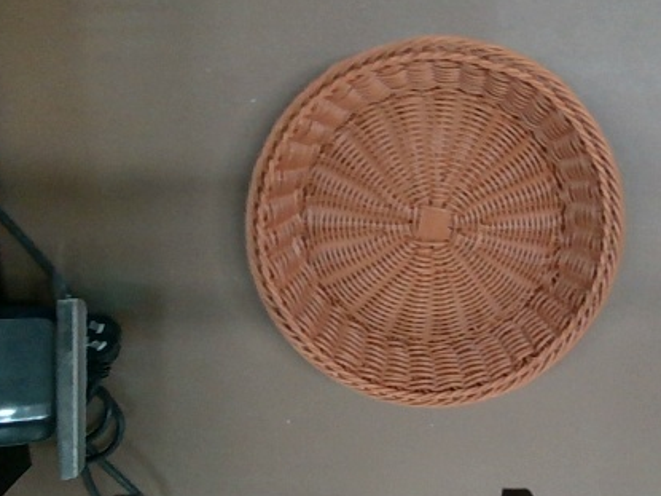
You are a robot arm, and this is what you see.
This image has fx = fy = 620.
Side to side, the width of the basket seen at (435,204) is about 29.2 cm.
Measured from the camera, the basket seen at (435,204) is 51.5 cm away.
